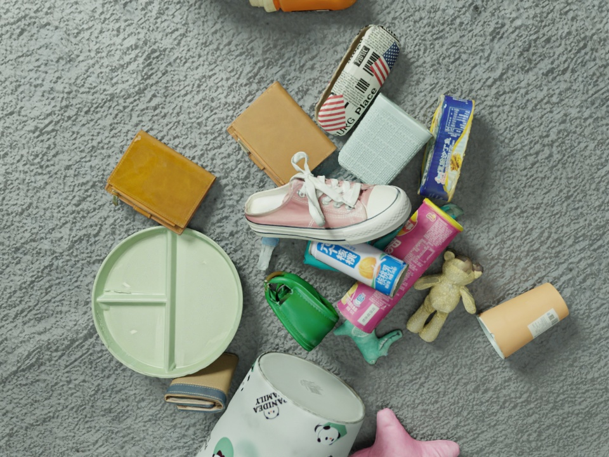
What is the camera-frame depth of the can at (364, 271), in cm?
81.4
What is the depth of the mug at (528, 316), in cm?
90.1
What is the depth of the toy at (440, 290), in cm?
90.2
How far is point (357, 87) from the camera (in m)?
0.77
